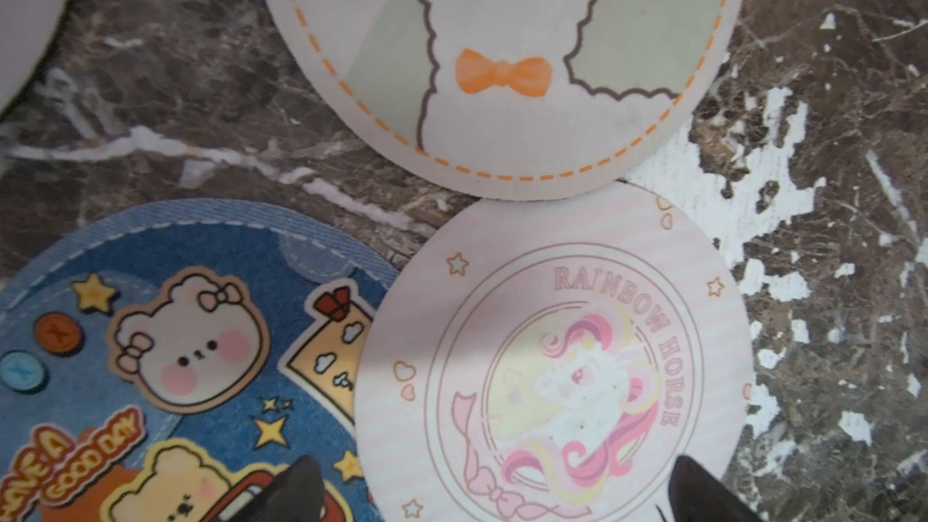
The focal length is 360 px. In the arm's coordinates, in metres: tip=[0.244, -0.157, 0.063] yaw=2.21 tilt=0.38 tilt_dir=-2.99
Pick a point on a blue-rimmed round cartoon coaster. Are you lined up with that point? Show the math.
Blue-rimmed round cartoon coaster: at (184, 326)
Where the gripper would land: (473, 384)
Gap right in the image ≈ -0.103 m
Gap up in the image ≈ 0.028 m
Image right, in the arm's axes = (cos(yaw), sin(yaw)) = (cos(2.21), sin(2.21)) = (-0.597, 0.803)
Image up, in the arm's axes = (-sin(yaw), cos(yaw)) = (-0.803, -0.597)
Move = gap right · image right + gap up · image up = -0.103 · (-0.597, 0.803) + 0.028 · (-0.803, -0.597) = (0.039, -0.099) m
Goal = tip + move = (0.244, -0.157) + (0.039, -0.099) = (0.283, -0.256) m
Distance to move = √(0.039² + (-0.099)²) = 0.106 m
Lined up (within 0.02 m)? 0.106 ≥ 0.02, so no
